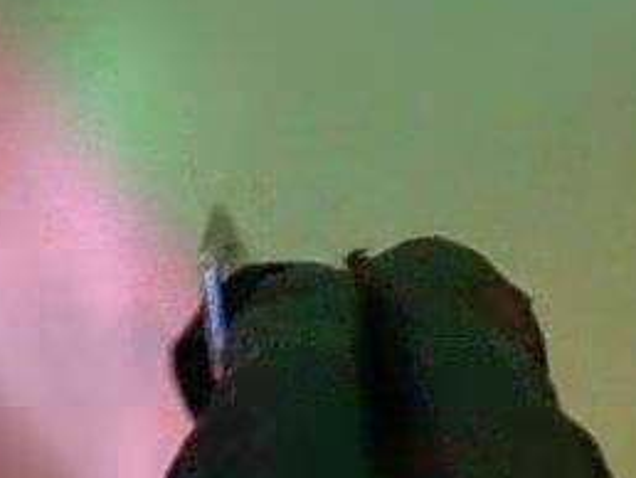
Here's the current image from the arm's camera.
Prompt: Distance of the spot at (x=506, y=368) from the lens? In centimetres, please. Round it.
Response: 7 cm

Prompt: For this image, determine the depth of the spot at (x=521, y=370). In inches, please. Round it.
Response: 3 in

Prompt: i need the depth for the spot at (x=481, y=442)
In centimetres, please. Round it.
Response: 6 cm

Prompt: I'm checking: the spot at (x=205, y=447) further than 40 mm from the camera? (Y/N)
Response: Y

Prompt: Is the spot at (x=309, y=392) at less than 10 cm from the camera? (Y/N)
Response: Y

